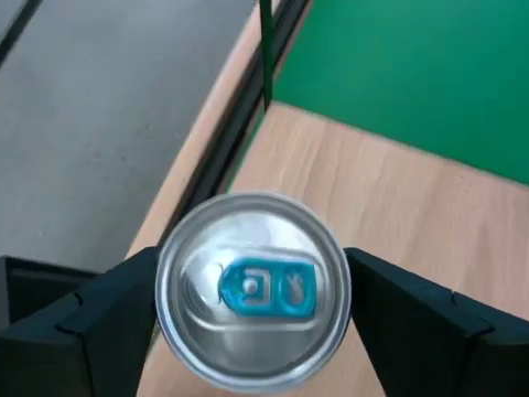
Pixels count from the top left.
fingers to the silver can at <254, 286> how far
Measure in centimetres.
1.8 centimetres
